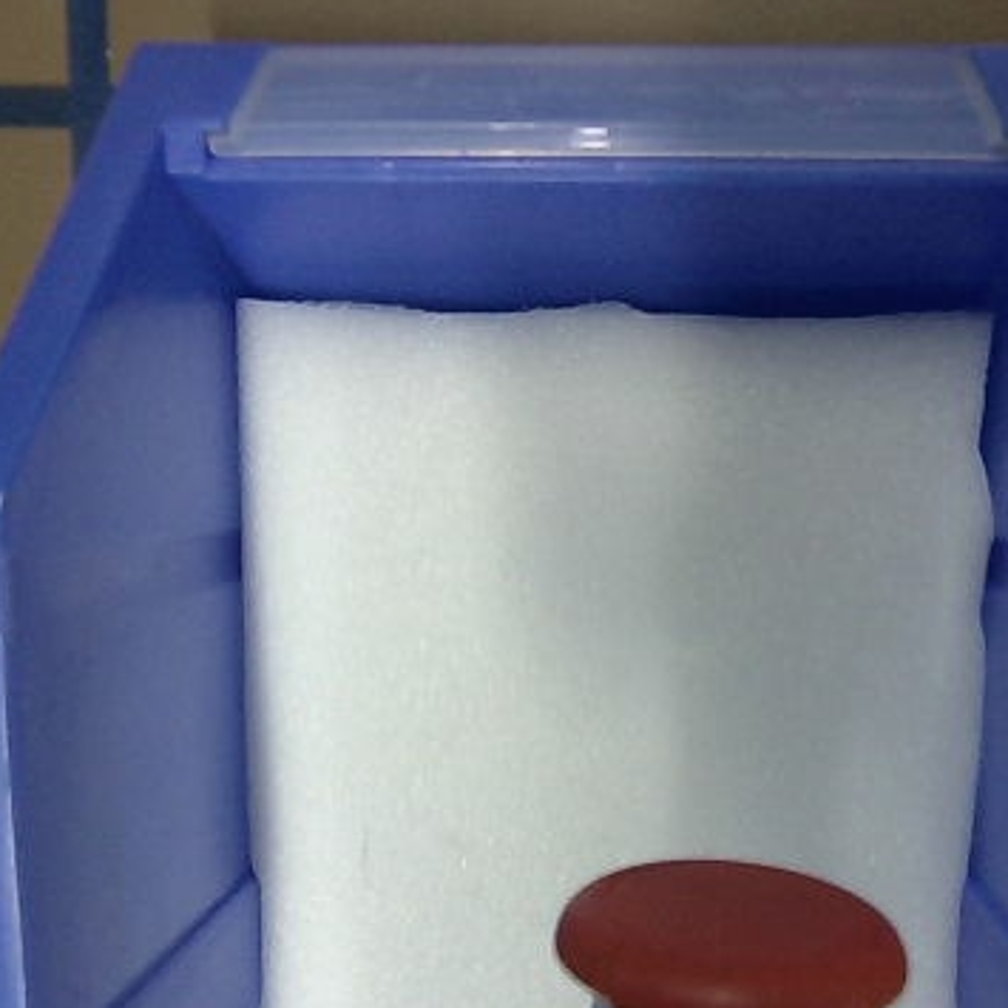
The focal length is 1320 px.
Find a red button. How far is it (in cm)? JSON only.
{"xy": [728, 961], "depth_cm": 14.6}
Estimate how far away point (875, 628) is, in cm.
30.6
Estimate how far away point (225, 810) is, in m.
0.300
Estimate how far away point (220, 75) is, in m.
0.268
